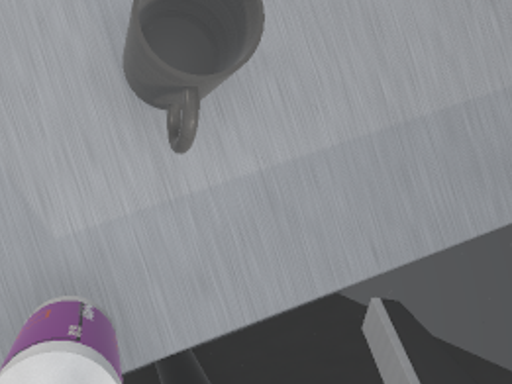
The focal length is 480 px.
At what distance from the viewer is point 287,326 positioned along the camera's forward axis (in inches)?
46.38

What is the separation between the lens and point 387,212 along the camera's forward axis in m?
0.412

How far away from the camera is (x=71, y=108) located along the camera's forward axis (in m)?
0.327

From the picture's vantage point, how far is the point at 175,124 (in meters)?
0.323

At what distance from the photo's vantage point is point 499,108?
17.52 inches
